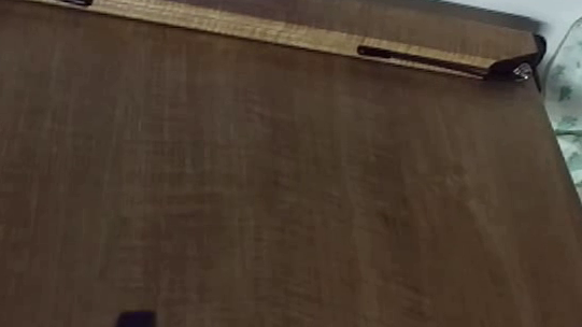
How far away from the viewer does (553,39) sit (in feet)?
1.814

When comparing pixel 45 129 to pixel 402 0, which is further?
pixel 402 0

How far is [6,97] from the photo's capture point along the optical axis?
38.4cm

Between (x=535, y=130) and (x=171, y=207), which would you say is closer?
(x=171, y=207)

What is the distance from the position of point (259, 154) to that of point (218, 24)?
0.094 metres

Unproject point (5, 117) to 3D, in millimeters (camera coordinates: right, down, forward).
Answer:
(-137, -22, 375)

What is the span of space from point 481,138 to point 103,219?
0.230m

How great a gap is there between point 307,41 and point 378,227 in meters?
0.134

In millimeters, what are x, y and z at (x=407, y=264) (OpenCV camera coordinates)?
(56, 49, 385)

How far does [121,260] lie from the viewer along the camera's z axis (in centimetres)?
33.8

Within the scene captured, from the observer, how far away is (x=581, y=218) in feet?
1.459

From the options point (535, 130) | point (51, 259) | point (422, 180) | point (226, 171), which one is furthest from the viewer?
point (535, 130)

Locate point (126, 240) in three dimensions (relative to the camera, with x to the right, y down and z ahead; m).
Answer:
(-0.074, 0.034, 0.346)

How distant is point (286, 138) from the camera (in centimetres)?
42.2

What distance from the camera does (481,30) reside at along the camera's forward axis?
1.677 feet

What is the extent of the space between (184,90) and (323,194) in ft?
0.308

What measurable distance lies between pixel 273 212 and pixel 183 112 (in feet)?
0.246

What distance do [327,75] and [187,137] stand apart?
0.345 feet

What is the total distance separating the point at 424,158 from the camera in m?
0.441

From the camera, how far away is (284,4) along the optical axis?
1.563 ft

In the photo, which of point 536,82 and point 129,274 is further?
point 536,82

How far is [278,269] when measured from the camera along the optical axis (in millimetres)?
359

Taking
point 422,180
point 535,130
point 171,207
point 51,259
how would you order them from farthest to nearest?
point 535,130
point 422,180
point 171,207
point 51,259
